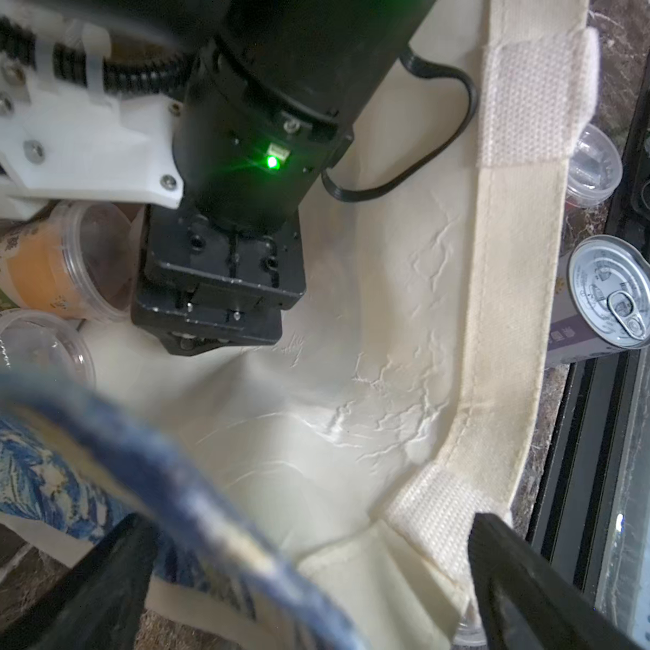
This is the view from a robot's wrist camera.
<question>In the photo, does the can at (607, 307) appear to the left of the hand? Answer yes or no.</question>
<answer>No</answer>
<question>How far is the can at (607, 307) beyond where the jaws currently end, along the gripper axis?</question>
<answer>0.154 m</answer>
